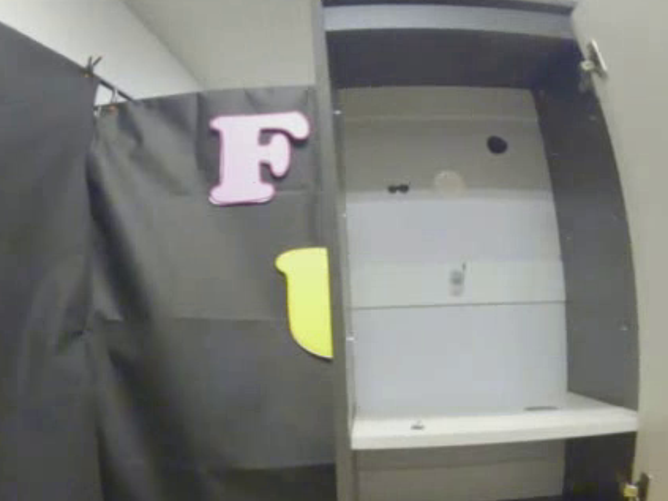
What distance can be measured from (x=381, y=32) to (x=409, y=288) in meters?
0.485

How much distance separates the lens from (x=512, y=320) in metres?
0.855

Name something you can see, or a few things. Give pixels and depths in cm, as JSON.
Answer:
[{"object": "dark cabinet", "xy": [477, 312], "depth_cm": 86.2}]

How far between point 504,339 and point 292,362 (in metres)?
0.588

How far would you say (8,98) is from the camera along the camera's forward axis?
3.679 feet

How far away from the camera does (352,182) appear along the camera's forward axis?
0.918m

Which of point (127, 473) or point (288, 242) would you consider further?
point (288, 242)

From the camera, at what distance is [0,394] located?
894 millimetres

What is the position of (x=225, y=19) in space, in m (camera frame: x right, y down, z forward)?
(-0.570, -1.523, 2.571)

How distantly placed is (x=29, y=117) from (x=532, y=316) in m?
1.368

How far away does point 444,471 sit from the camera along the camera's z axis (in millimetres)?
755

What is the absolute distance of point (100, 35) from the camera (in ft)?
7.313

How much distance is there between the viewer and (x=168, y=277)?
1.306 metres

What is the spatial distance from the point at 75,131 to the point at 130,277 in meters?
0.584

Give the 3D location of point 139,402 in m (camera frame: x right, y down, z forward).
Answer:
(-0.501, 0.427, 1.170)

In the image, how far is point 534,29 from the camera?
26.57 inches

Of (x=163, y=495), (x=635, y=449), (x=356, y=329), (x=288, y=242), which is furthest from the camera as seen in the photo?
(x=288, y=242)

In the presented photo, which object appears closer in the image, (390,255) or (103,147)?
(390,255)
